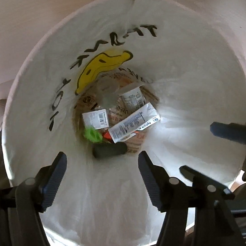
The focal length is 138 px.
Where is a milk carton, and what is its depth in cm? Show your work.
Pixel: (133, 123)
Edge pixels: (111, 137), (155, 110)
Apparent size = sqrt((155 - 111)^2 + (137 - 110)^2) = 52 px
True size: about 11.9 cm
Distance from the camera = focal length * true size / apparent size = 138 * 11.9 / 52 = 31.6 cm
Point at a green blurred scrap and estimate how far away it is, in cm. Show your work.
Pixel: (92, 134)
Edge pixels: (83, 129), (102, 141)
Apparent size = sqrt((102 - 83)^2 + (141 - 129)^2) = 22 px
True size: about 5.0 cm
Distance from the camera = focal length * true size / apparent size = 138 * 5.0 / 22 = 31.4 cm
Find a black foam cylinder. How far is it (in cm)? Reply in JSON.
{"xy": [109, 149], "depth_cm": 30.9}
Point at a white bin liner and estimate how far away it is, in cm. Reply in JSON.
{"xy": [180, 65], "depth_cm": 14.1}
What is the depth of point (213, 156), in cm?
14.9
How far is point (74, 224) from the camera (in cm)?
11.7
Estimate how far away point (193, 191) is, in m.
0.06
